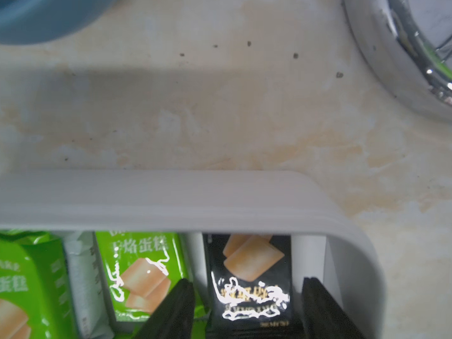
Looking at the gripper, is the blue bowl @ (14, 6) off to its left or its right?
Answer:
Left.
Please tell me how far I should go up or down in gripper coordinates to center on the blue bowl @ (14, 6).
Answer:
Up 3.8 in.
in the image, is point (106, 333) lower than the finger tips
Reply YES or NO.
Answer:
YES.
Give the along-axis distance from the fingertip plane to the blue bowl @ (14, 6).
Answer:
0.5 in.
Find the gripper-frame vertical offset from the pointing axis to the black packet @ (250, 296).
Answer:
Down 0.8 in.
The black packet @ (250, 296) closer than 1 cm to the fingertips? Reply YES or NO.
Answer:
NO.
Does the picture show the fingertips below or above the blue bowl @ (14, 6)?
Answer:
Below.
